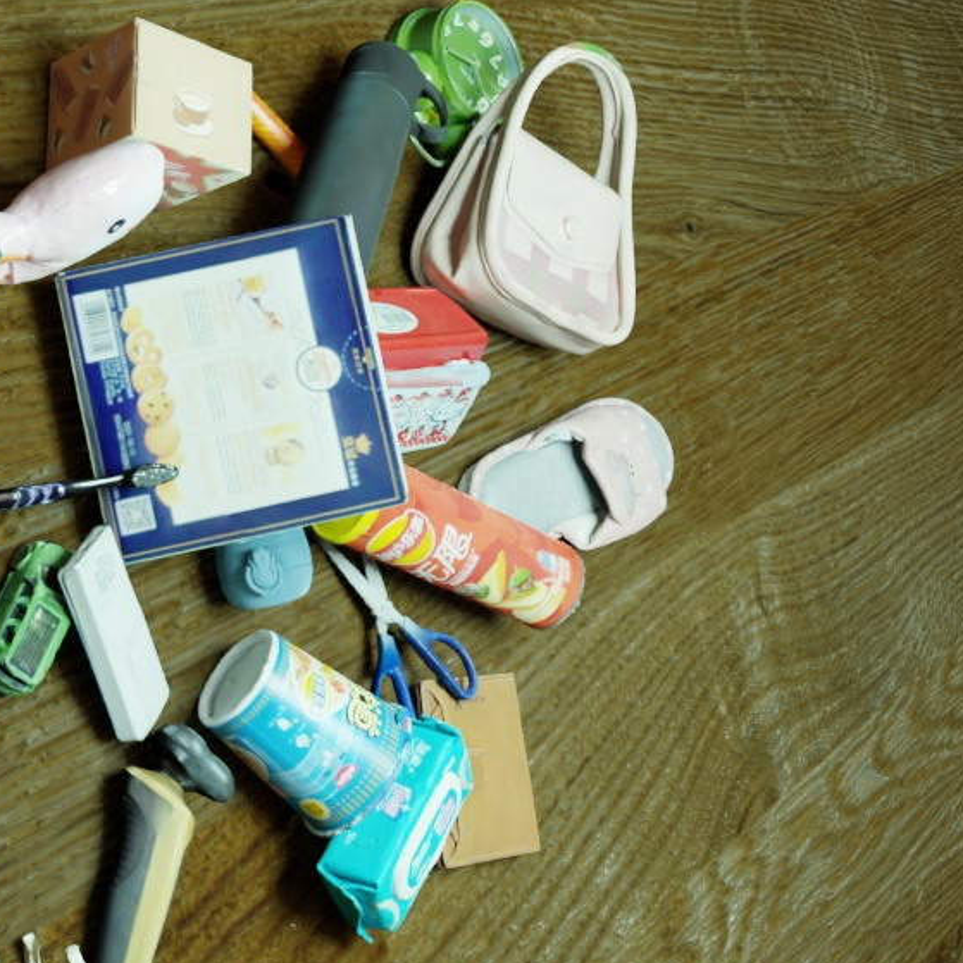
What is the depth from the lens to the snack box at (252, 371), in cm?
95.9
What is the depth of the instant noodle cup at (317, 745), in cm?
99.4
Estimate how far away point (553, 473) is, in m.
1.249
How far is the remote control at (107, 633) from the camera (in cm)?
92.3
